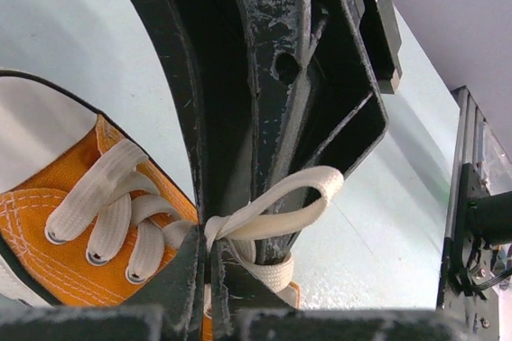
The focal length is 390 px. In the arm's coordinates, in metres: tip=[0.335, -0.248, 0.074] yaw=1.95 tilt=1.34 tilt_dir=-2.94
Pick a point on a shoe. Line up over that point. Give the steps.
Shoe: at (65, 216)
Where the gripper would land: (209, 236)
Gap right in the image ≈ -0.050 m
Gap up in the image ≈ 0.002 m
Image right, in the arm's axes = (cos(yaw), sin(yaw)) = (cos(1.95), sin(1.95)) = (-0.370, 0.929)
Image up, in the arm's axes = (-sin(yaw), cos(yaw)) = (-0.929, -0.370)
Move = gap right · image right + gap up · image up = -0.050 · (-0.370, 0.929) + 0.002 · (-0.929, -0.370) = (0.017, -0.047) m
New position = tip + move = (0.335, -0.248) + (0.017, -0.047) = (0.352, -0.295) m
Length of the move = √(0.017² + (-0.047)²) = 0.050 m
Lined up already (within 0.02 m)? 0.050 ≥ 0.02, so no
